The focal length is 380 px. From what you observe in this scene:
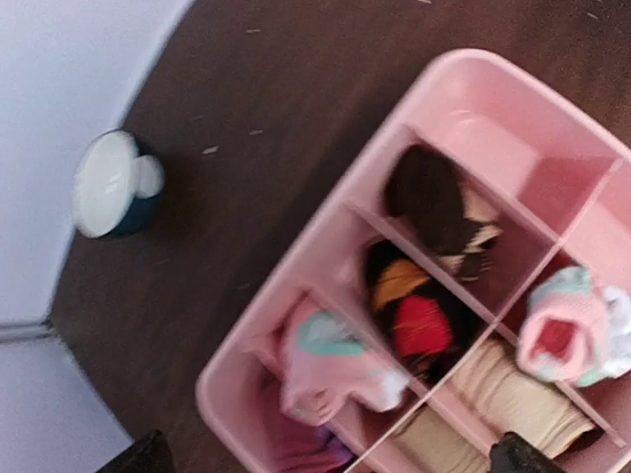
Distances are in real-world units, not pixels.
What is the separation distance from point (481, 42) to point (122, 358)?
1.615 feet

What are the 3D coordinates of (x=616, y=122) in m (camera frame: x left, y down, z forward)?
(-0.225, -0.090, 0.221)

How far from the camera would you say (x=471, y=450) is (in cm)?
20.1

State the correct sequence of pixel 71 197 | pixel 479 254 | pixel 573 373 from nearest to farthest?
pixel 573 373
pixel 479 254
pixel 71 197

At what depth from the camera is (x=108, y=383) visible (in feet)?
1.370

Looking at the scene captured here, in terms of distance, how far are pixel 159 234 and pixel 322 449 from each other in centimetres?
27.6

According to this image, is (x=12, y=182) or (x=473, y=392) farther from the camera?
(x=12, y=182)

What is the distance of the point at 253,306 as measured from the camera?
0.766 feet

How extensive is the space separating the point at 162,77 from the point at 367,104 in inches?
10.21

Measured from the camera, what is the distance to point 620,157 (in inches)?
6.07

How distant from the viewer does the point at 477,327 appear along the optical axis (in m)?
0.198

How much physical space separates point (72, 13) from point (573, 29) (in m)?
0.512

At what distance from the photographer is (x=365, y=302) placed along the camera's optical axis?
0.246 m

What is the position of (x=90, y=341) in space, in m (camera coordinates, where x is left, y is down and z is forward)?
(0.297, 0.132, 0.435)

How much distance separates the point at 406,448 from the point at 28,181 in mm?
524

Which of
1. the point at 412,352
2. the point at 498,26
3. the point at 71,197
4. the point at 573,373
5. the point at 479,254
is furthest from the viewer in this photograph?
the point at 71,197

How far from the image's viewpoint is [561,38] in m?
0.239

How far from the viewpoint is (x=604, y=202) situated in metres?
0.210

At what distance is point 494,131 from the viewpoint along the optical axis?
0.829 ft

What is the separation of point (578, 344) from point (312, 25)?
1.100ft

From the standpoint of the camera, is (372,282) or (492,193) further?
(372,282)

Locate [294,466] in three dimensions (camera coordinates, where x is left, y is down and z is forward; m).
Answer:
(0.015, 0.147, 0.216)

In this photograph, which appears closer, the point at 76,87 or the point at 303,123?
the point at 303,123
